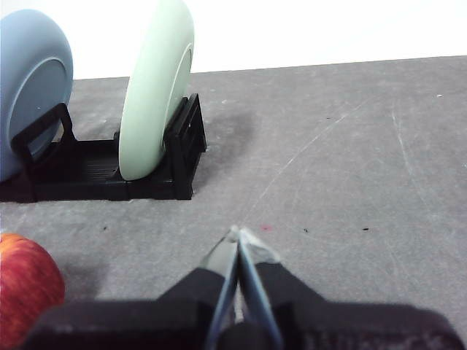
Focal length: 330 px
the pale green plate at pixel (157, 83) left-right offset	left: 6.8 cm
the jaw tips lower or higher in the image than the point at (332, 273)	higher
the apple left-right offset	left: 13.4 cm
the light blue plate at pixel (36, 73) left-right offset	left: 20.7 cm
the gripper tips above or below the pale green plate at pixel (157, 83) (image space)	below
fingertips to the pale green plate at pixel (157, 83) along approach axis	17.0 cm
